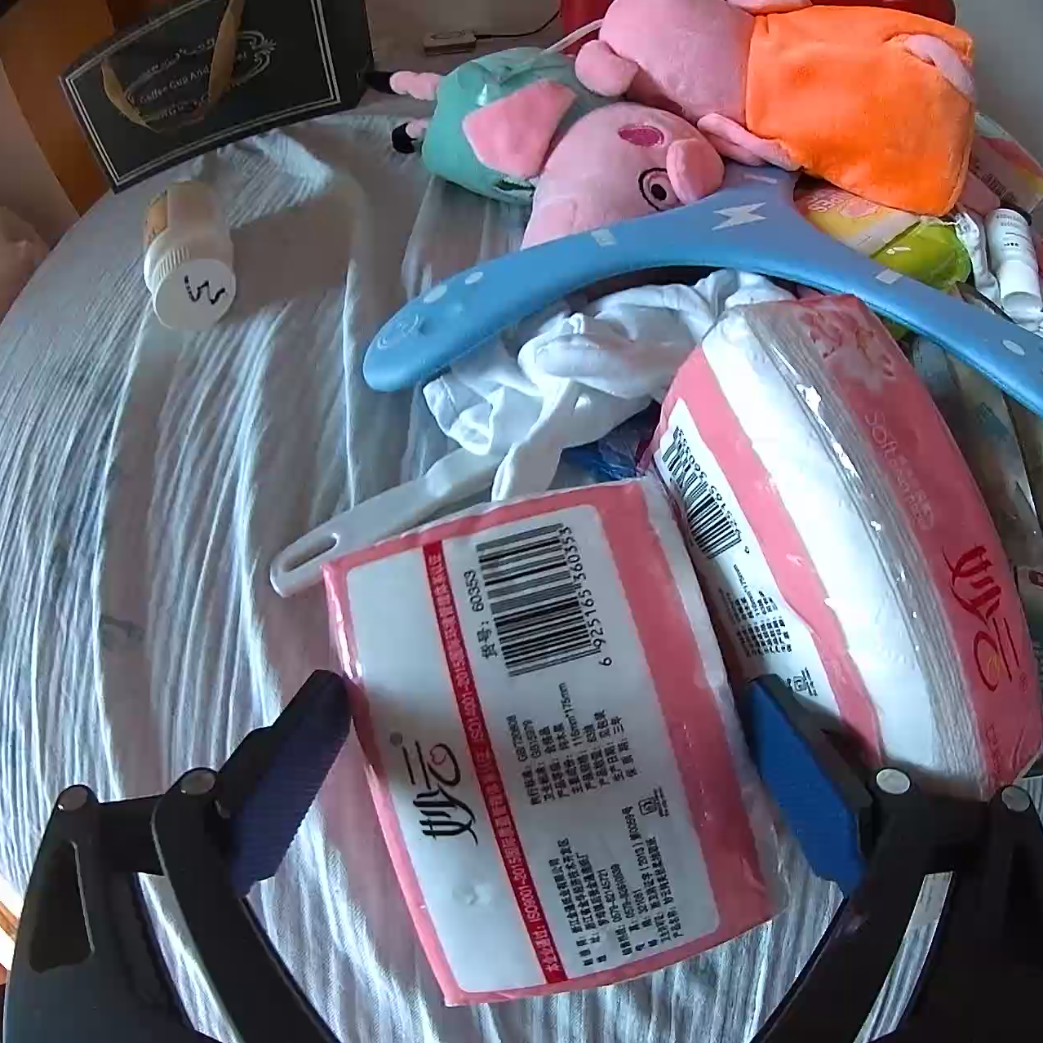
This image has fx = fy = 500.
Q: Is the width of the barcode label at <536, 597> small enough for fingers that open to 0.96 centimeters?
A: no
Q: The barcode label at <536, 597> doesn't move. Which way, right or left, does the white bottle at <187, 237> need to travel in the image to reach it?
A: right
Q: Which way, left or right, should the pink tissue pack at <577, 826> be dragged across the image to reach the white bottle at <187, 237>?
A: left
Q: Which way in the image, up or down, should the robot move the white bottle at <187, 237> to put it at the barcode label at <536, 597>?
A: down
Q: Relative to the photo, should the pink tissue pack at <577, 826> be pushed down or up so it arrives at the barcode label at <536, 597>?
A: up
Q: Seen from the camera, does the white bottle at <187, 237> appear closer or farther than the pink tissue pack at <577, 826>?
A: farther
